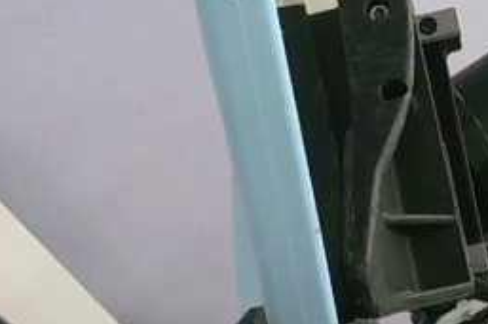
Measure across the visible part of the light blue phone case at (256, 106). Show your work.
True span ≈ 1.2 cm
Edge pixels: (222, 113), (292, 99)
Span in pixels = sqrt((292 - 222)^2 + (113 - 99)^2) = 71 px
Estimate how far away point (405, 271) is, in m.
0.22
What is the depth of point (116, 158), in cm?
79.4
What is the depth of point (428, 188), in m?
0.23
